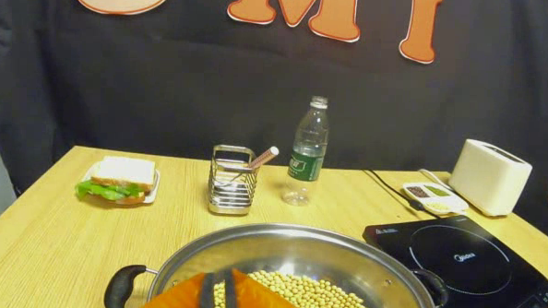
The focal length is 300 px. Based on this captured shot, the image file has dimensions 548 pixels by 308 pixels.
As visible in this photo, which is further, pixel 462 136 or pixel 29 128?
pixel 462 136

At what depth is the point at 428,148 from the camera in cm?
98.5

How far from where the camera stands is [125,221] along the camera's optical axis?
1.287 ft

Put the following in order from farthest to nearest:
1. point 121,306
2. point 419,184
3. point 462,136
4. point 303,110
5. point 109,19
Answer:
point 462,136 > point 303,110 > point 419,184 > point 109,19 > point 121,306

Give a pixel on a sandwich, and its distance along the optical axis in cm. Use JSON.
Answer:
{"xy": [116, 177], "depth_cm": 42.1}

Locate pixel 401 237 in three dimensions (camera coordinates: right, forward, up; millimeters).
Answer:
(202, 412, -147)

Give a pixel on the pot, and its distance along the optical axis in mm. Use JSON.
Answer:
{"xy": [366, 258], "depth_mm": 319}

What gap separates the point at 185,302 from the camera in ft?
0.354

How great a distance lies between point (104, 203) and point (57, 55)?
1.678ft

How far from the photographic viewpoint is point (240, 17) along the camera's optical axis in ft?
2.156

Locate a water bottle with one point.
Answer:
(306, 152)

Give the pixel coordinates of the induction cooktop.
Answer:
(478, 285)

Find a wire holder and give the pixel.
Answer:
(233,191)

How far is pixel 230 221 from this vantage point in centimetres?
47.3

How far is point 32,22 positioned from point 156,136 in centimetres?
51.2

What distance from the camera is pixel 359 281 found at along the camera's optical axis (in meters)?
0.315

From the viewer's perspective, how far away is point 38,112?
0.617 meters

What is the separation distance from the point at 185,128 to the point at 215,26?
31.5cm

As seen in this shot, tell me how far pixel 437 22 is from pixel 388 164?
57.1 cm

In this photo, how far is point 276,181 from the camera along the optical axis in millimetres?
669

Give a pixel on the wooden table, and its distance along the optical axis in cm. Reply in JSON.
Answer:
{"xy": [35, 262], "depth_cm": 24.5}

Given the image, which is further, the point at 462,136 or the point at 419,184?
the point at 462,136

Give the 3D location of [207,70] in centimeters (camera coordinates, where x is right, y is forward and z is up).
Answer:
(-16.4, 70.0, 23.9)
